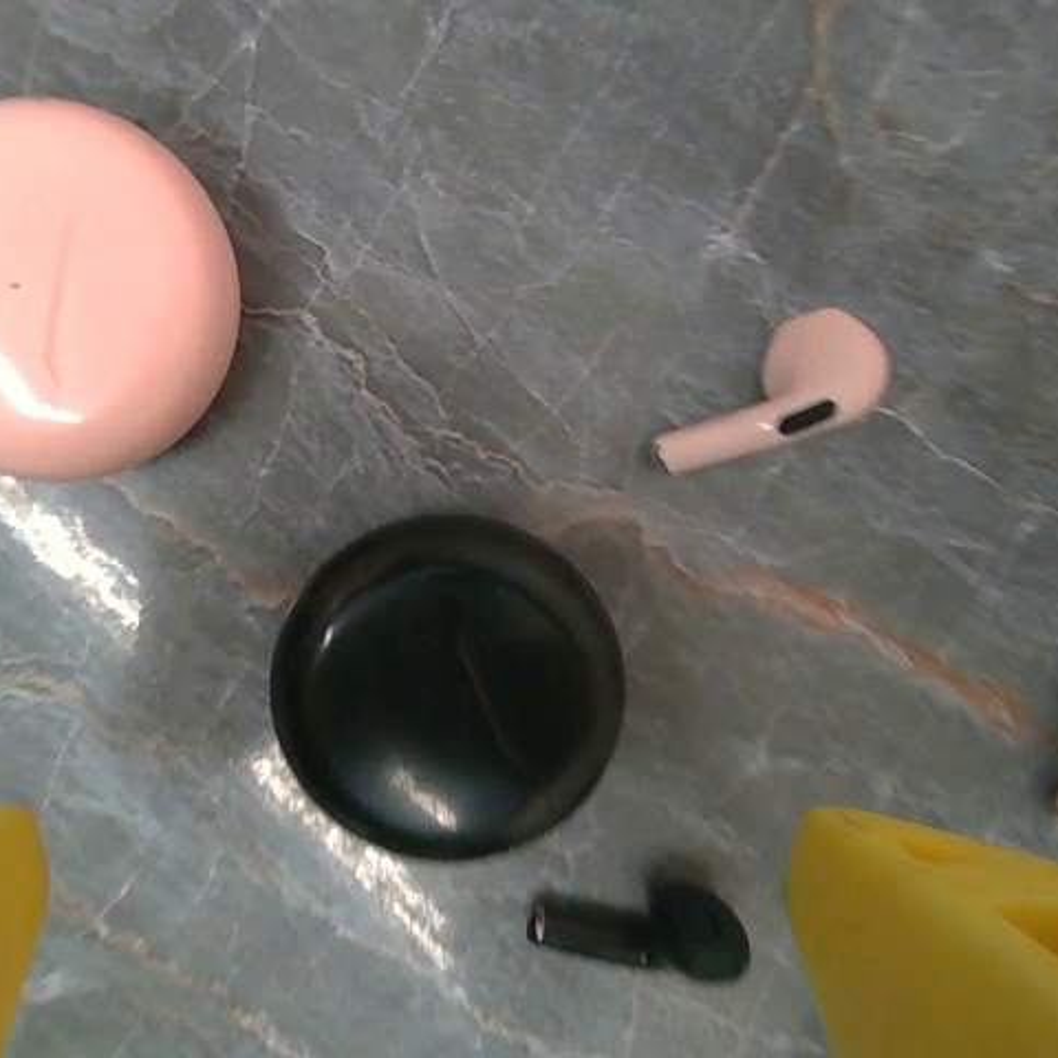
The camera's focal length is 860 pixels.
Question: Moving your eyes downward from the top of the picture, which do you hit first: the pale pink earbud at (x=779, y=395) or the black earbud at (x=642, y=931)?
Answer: The pale pink earbud.

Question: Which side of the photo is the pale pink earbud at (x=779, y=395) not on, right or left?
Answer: Left.

